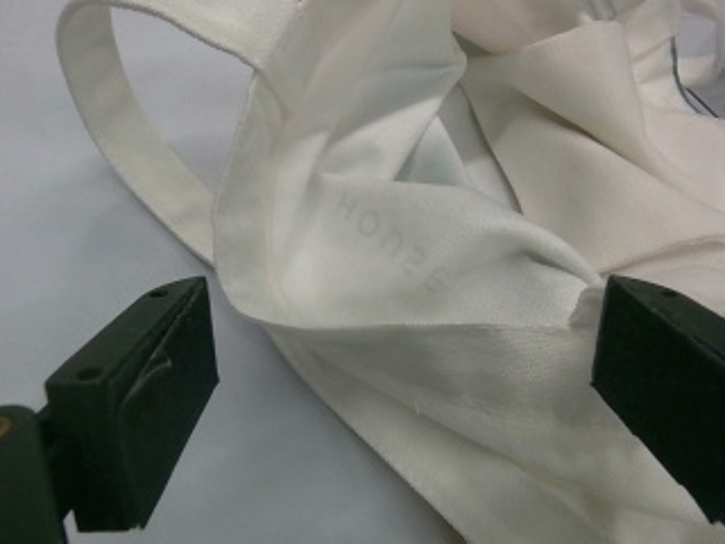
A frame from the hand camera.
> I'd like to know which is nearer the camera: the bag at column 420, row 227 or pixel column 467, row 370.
Pixel column 467, row 370, by the look of it.
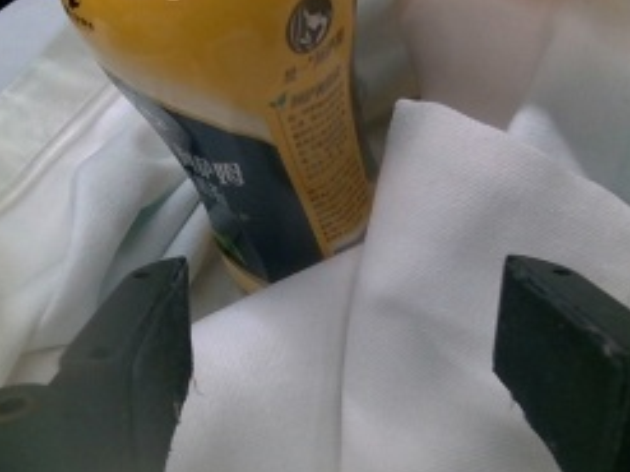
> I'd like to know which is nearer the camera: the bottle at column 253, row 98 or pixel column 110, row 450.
Pixel column 110, row 450, by the look of it.
